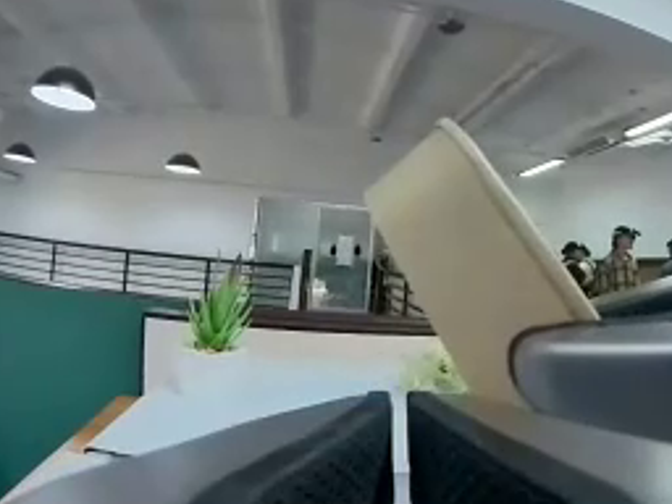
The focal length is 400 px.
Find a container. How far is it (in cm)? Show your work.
Position in the image: (473, 261)
Edge pixels: (421, 300), (531, 224)
Size in pixels = sqrt((531 - 421)^2 + (300 - 224)^2) = 134 px
True size: about 4.4 cm
Distance = focal length * true size / size in pixels = 400 * 4.4 / 134 = 13.1 cm
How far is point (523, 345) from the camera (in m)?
0.106
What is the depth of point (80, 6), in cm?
292.4
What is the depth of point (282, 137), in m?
5.417
